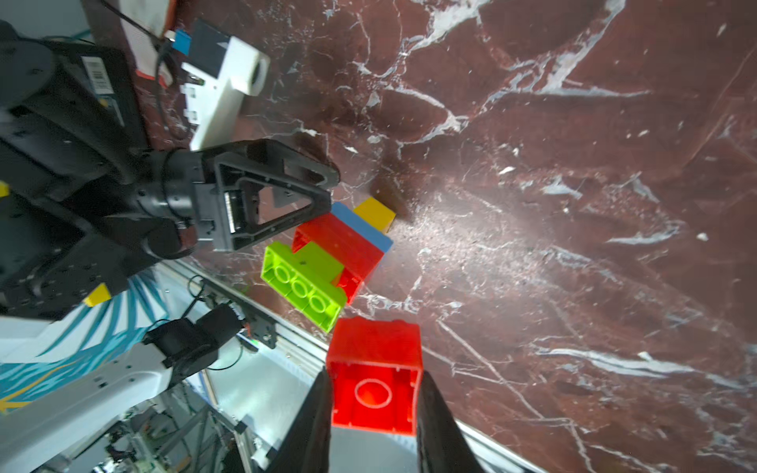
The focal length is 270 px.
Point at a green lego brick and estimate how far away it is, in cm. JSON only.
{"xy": [301, 273], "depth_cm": 17.4}
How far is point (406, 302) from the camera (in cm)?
31.5
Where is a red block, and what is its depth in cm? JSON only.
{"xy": [374, 358], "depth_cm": 8.7}
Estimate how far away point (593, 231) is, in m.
0.20
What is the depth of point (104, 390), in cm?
32.3
